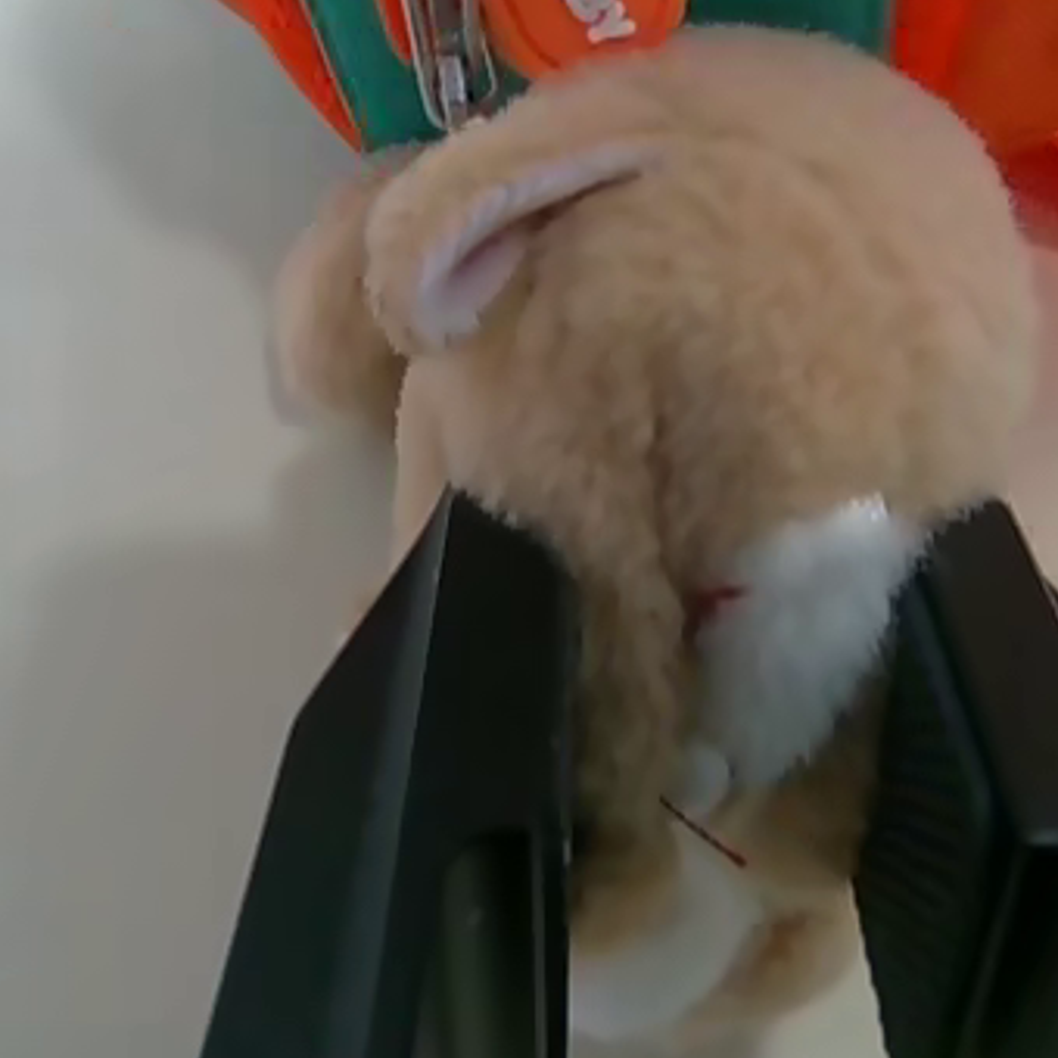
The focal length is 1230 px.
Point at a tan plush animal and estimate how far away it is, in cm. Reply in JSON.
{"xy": [673, 409], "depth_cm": 7.2}
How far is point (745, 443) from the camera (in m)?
0.071
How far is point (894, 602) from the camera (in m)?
0.071
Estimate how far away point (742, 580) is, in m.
0.071
